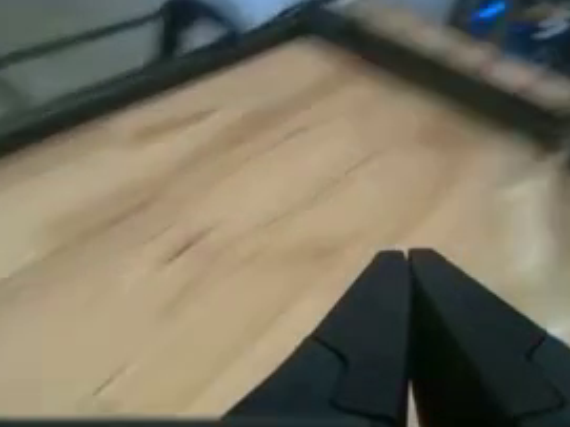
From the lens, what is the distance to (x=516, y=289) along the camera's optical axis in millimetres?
477

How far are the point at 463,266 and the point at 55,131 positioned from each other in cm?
31.6

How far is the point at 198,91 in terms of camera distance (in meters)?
0.62

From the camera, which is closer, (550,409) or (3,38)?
(550,409)

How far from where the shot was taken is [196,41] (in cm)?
68.4

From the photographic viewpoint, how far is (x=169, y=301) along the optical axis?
411 millimetres

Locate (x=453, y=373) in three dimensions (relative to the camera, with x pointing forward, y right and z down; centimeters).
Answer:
(7.7, 1.9, 1.8)

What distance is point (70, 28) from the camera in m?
2.63

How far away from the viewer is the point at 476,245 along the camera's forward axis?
0.51 metres

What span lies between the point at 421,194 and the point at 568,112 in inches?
10.15

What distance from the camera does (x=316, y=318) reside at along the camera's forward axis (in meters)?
0.42

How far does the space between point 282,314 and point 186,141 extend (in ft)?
0.62

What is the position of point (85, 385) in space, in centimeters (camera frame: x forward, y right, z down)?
(35.6, -9.8, 8.5)

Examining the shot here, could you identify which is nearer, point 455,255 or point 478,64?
point 455,255

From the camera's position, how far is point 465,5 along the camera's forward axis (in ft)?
8.35

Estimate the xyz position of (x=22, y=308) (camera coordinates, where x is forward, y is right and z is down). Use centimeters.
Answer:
(38.7, -14.1, 5.0)

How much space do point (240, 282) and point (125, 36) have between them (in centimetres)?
241.4

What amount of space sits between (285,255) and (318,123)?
0.19 metres

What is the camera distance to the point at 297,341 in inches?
15.84

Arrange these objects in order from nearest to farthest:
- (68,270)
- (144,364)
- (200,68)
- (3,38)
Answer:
(144,364) < (68,270) < (200,68) < (3,38)

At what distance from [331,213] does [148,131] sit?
0.528 feet

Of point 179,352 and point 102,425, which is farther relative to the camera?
point 179,352

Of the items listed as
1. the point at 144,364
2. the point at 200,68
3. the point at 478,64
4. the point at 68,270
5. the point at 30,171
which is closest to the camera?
the point at 144,364
